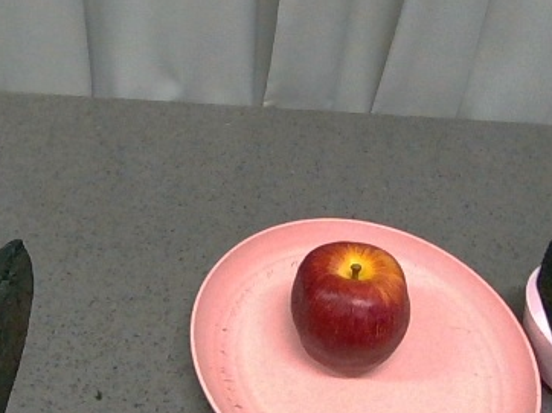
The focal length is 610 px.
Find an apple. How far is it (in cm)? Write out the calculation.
Pixel: (351, 300)
Opposite edges: (350, 241), (350, 375)
Size in the image = 375 - 241 = 134 px
Physical size ≈ 8.5 cm
Distance from the camera = focal length × physical size / size in the image = 610 × 8.5 / 134 = 38.7 cm
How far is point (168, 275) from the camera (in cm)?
47.9
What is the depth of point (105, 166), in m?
0.597
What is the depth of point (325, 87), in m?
0.699
